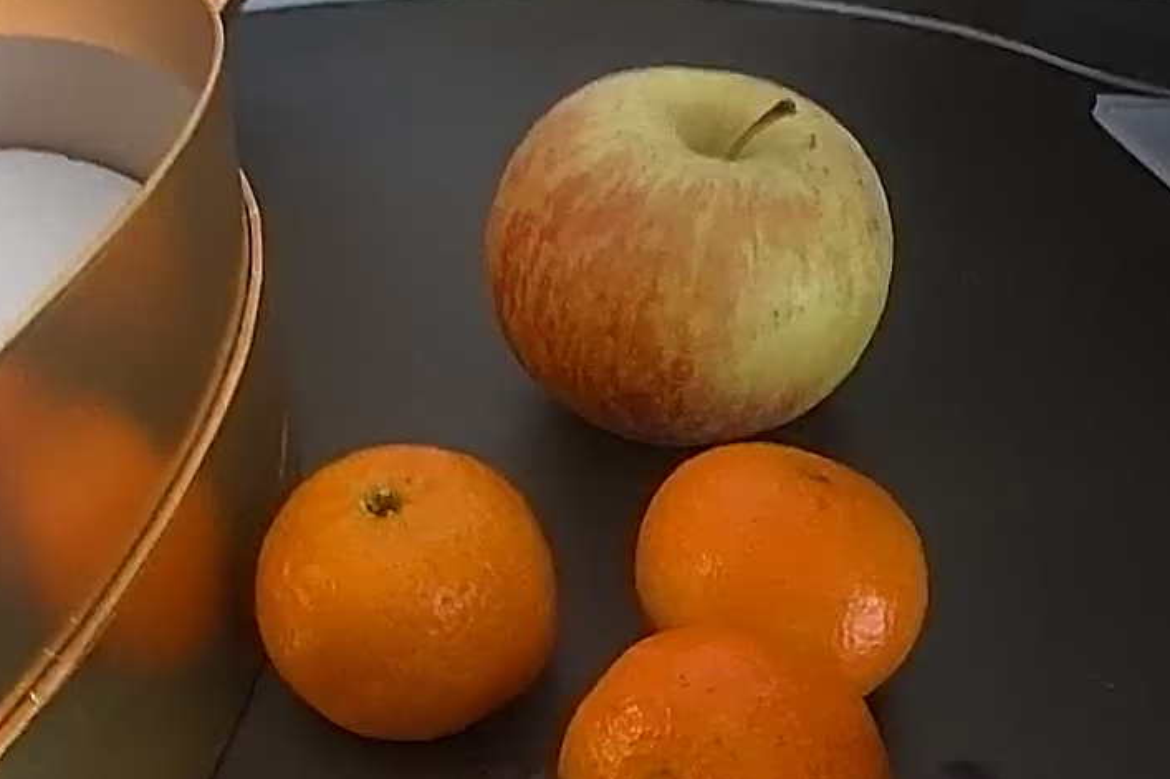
Query: A person stands in front of the camera, facing it. Which of their hands, left or right, is farther from the back tangerine at 778,566?
[1] left [2] right
Result: 2
Query: If the back tangerine at 778,566 were knocked straight sideways toward the farther of the photo's left and right edges, which edge would it head for, right or left?
[1] right [2] left
Result: 2
